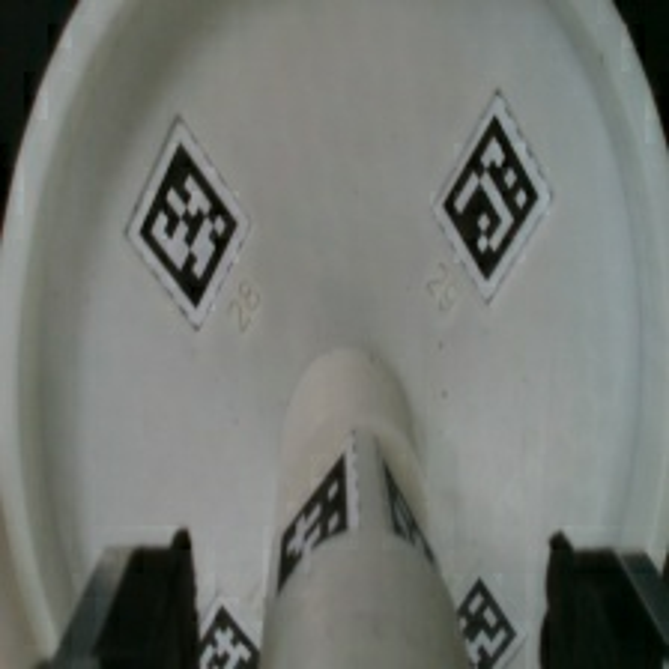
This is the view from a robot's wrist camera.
the spot at (470, 619) to the disc at (330, 180) straight line ... 10 cm
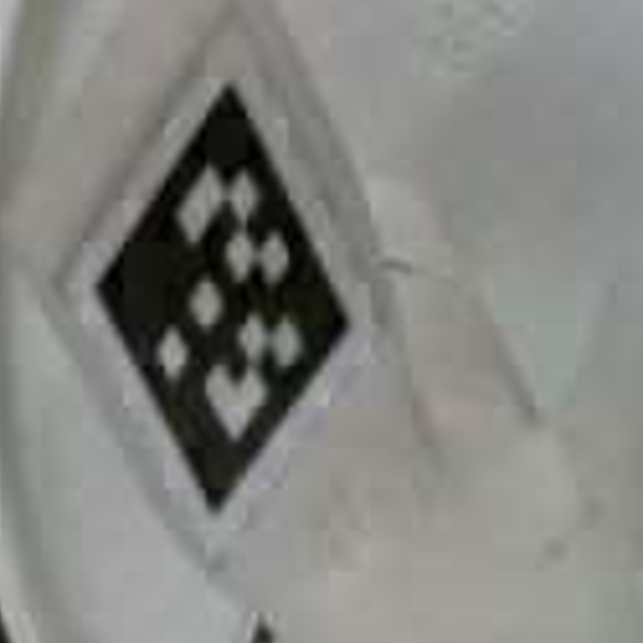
the spot at (501, 624) to the disc at (59, 59) straight line ... 14 cm
